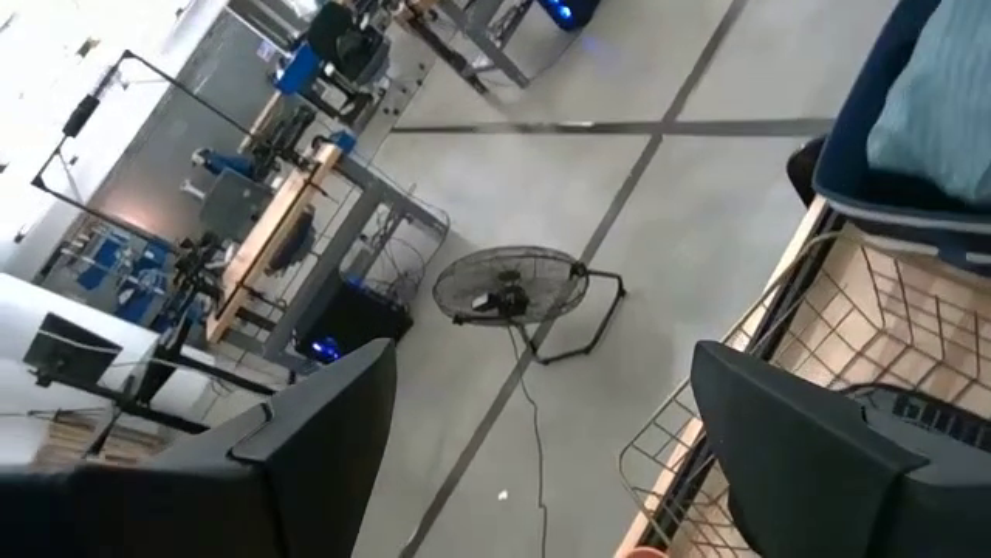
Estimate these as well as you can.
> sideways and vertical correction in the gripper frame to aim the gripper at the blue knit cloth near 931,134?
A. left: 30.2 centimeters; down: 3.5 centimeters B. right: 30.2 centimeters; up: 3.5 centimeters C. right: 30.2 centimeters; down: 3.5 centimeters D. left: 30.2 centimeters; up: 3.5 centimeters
B
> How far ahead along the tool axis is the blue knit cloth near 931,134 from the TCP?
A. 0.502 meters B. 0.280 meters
B
